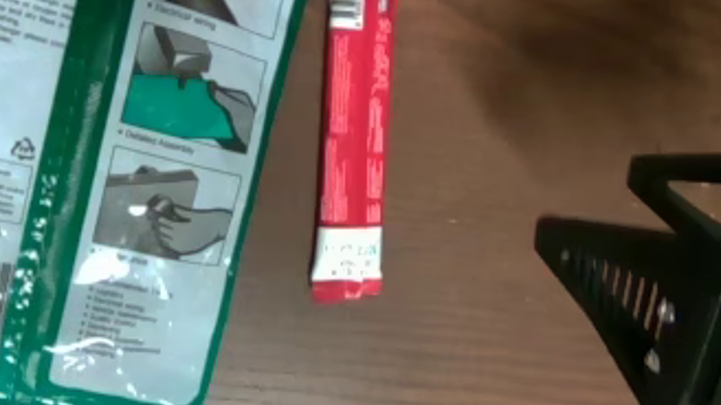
How far back from the lens is point (645, 188)? Give it in m. 0.272
how far point (25, 58) from point (515, 95)
Give it in m. 0.207
How far do you reckon point (594, 161) is from point (645, 188)? Give it in m. 0.083
